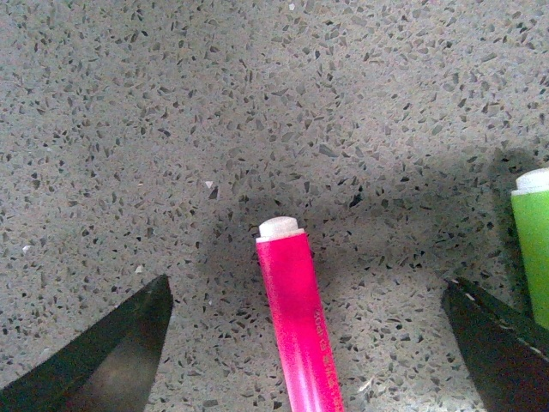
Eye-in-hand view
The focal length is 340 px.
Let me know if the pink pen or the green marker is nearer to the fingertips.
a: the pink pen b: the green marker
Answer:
a
